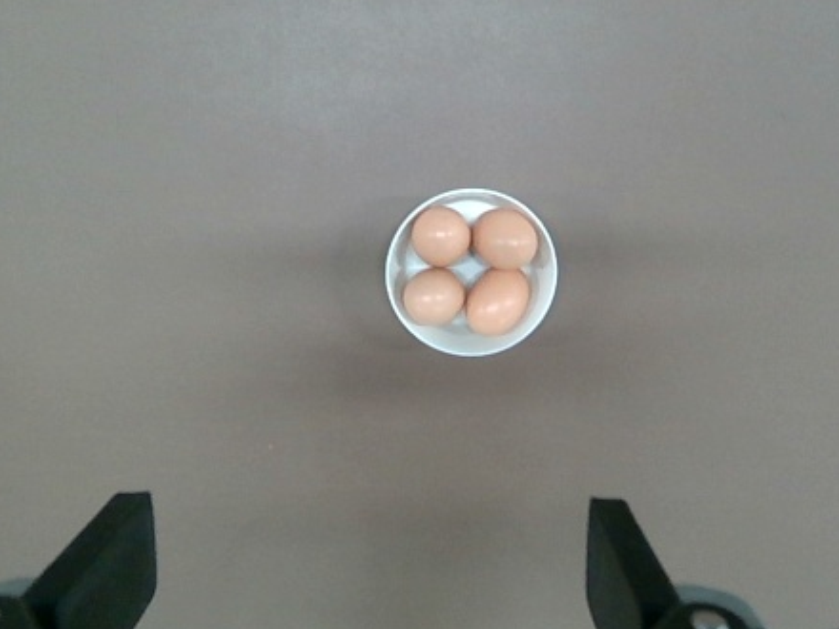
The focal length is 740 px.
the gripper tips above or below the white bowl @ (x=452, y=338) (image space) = below
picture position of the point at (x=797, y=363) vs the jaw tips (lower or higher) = higher
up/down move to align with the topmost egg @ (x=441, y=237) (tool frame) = 2.5 cm up
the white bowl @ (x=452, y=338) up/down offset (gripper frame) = 5.0 cm down
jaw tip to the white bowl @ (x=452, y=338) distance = 37.1 cm
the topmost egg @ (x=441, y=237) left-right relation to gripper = right
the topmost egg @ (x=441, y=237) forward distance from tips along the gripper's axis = 34.6 cm
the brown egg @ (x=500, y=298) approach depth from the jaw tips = 35.2 cm
